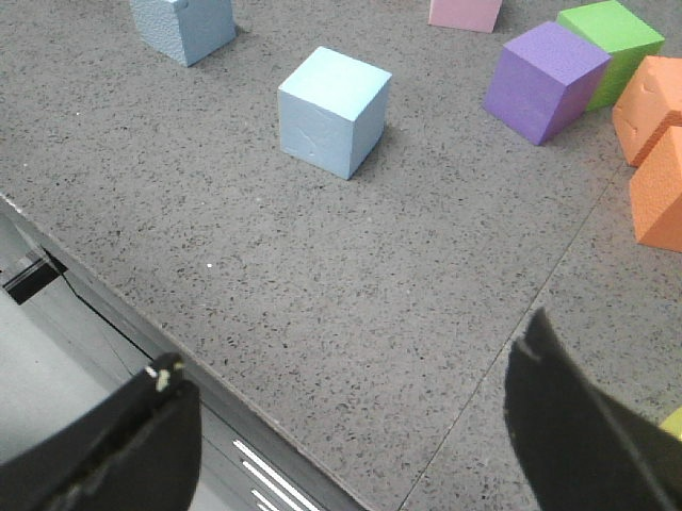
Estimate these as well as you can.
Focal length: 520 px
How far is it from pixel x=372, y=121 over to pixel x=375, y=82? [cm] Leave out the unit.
2.7
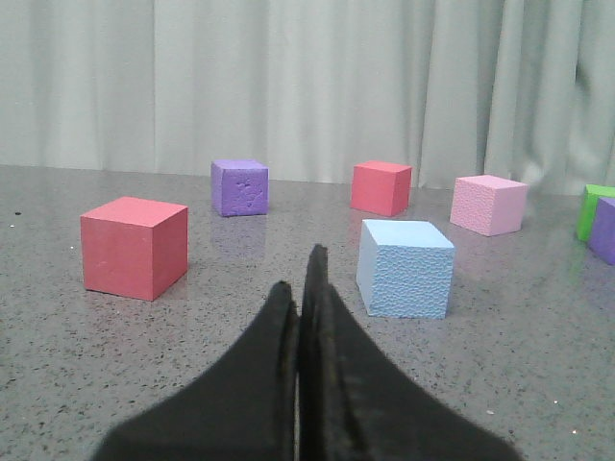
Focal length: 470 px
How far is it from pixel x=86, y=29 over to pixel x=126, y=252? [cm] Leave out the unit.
51.4
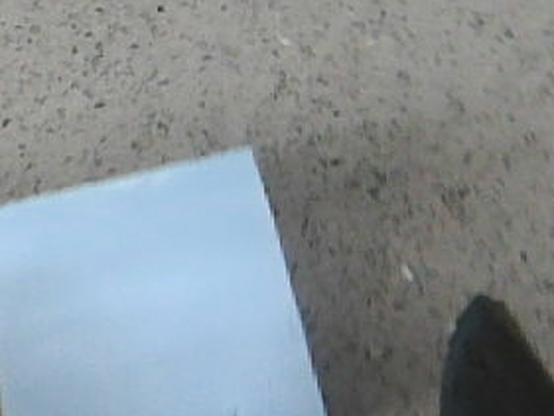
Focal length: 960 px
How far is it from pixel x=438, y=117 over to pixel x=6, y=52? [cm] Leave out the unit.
11.9
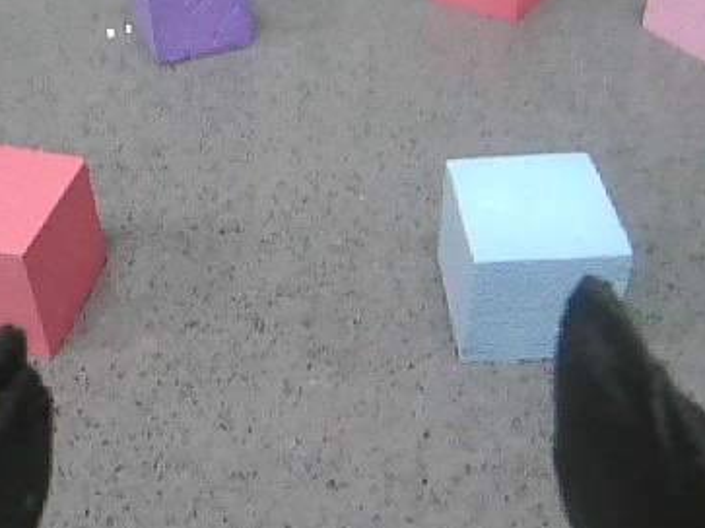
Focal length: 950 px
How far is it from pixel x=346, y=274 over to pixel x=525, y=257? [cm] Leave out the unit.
10.1
